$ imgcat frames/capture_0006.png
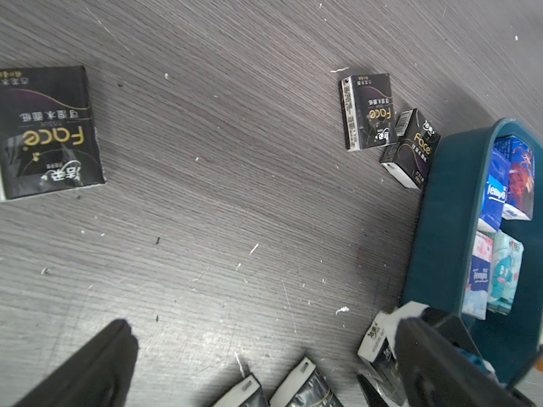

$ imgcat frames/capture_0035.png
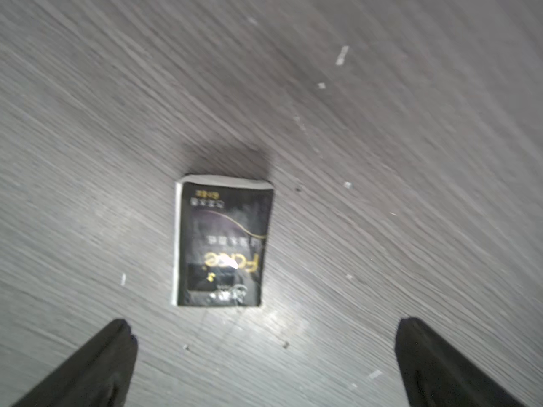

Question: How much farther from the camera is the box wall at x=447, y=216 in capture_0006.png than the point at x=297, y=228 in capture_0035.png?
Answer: 118 mm

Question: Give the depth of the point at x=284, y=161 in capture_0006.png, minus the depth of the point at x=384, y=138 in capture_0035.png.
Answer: 75 mm

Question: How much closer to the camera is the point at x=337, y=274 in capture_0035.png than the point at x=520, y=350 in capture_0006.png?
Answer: 149 mm

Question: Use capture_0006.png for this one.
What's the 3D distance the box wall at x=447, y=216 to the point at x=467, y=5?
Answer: ~277 mm

